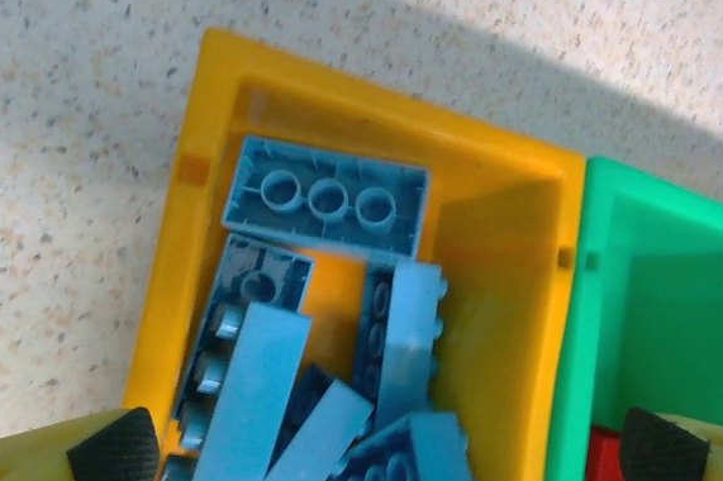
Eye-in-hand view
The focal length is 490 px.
From the camera's perspective, if the gripper moves sideways to knock the red lego at x=602, y=460 aside, is the gripper side closest to the red lego at x=602, y=460 its right or left?
A. right B. left
A.
For a person standing where the camera is and facing the same way, which hand, left or right, is farther from the green bin at x=686, y=308?
A. right B. left
B.
